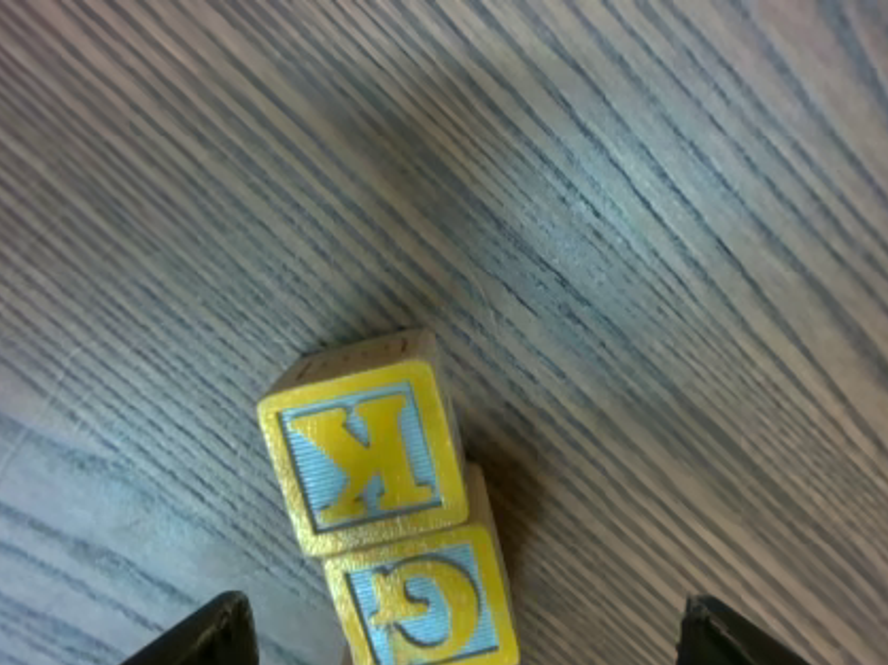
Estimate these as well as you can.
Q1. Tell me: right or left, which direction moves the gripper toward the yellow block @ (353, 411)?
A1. Left

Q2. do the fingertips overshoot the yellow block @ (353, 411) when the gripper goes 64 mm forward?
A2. Yep

